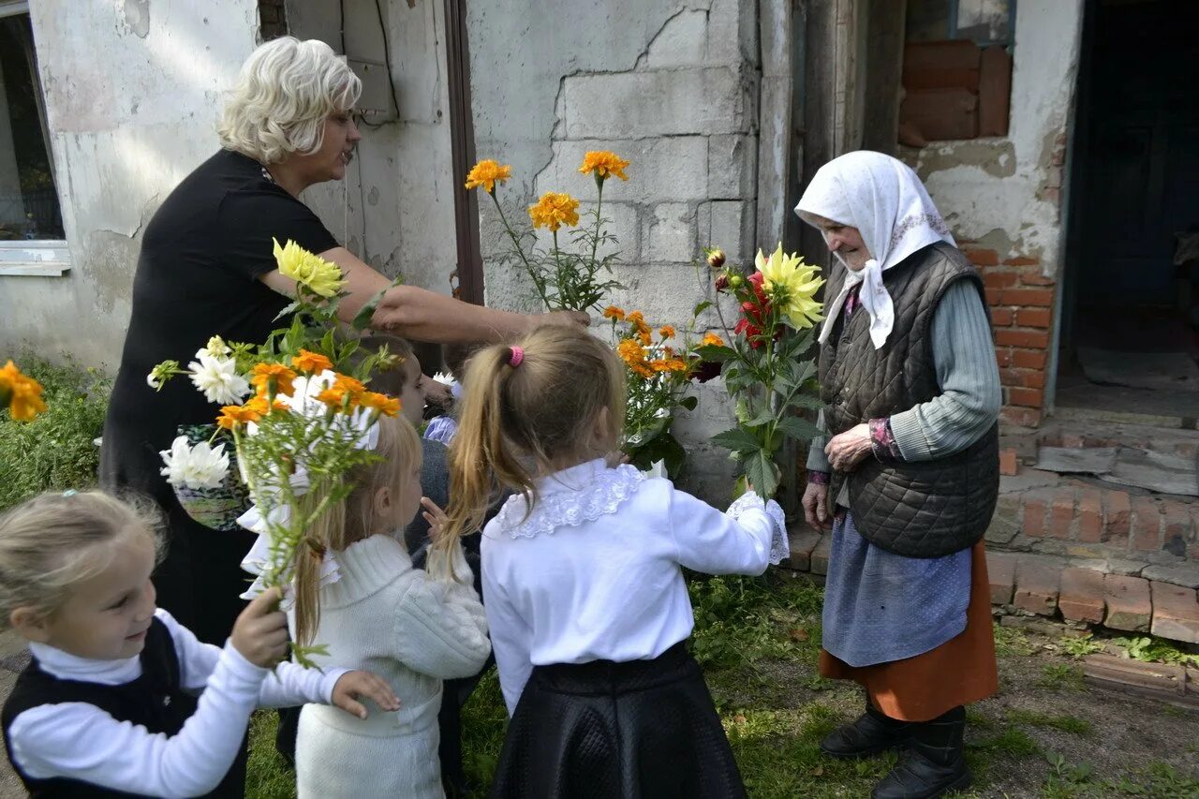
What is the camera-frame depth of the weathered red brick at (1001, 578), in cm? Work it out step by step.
Edge pixels: (1001, 553), (1001, 605)
Actual size across the view: about 18.8 cm
Apparent size = 605 - 553 = 52 px
Focal length: about 930 px
Distance = focal length * actual size / apparent size = 930 * 18.8 / 52 = 336.2 cm
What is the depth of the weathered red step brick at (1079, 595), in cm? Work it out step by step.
Edge pixels: (1082, 568), (1082, 623)
Actual size across the view: about 18.8 cm
Apparent size = 623 - 568 = 55 px
Distance = focal length * actual size / apparent size = 930 * 18.8 / 55 = 317.9 cm
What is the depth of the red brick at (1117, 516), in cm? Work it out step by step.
Edge pixels: (1112, 490), (1117, 542)
Actual size across the view: about 19.1 cm
Apparent size = sqrt((1117 - 1112)^2 + (542 - 490)^2) = 52 px
Distance = focal length * actual size / apparent size = 930 * 19.1 / 52 = 341.6 cm
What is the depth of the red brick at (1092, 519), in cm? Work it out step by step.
Edge pixels: (1089, 491), (1092, 542)
Actual size across the view: about 19.2 cm
Apparent size = sqrt((1092 - 1089)^2 + (542 - 491)^2) = 51 px
Distance = focal length * actual size / apparent size = 930 * 19.2 / 51 = 350.1 cm
